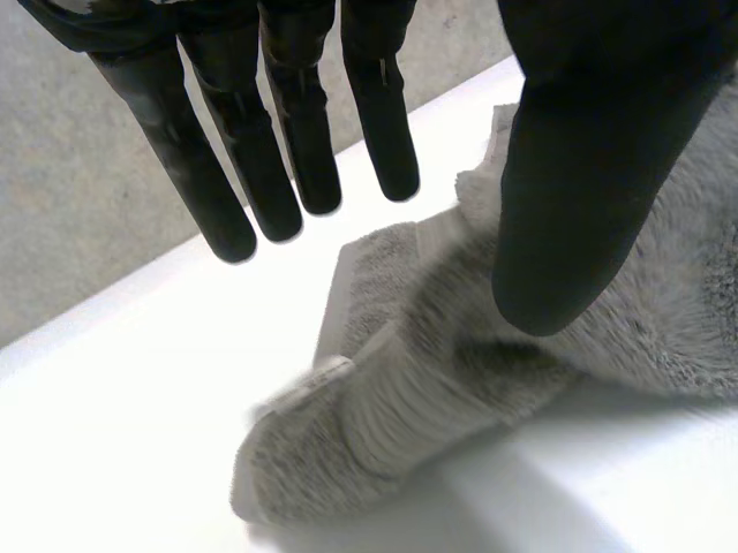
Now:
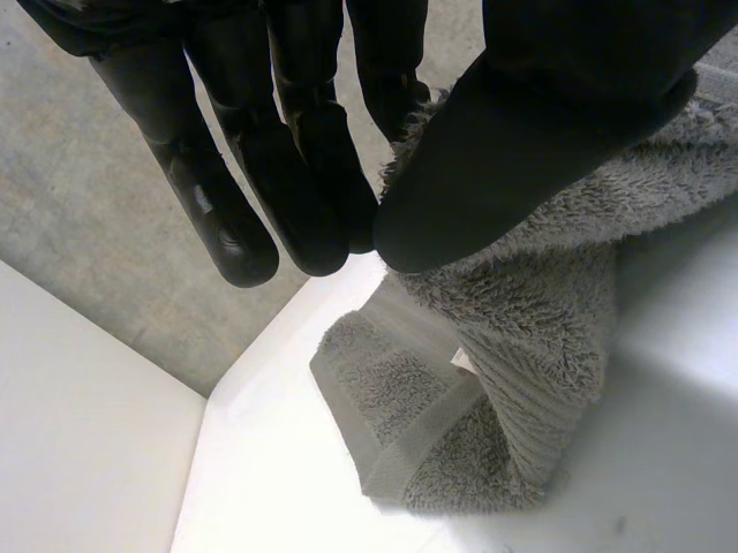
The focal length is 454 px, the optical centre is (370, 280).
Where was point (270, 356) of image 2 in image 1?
[18, 368]
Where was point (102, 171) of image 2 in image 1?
out of view
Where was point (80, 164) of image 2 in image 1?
out of view
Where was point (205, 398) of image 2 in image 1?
out of view
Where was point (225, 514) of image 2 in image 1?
out of view
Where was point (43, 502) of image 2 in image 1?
out of view
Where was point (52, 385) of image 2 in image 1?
out of view
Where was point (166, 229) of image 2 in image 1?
out of view
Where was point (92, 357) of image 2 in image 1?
out of view
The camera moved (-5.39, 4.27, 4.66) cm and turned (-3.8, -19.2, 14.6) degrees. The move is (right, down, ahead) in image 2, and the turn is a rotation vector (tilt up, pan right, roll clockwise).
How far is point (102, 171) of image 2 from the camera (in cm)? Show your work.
In image 1: out of view, so can't triangulate
Depth ≈ 61.8 cm
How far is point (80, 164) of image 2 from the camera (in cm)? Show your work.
In image 1: out of view, so can't triangulate
Depth ≈ 61.0 cm
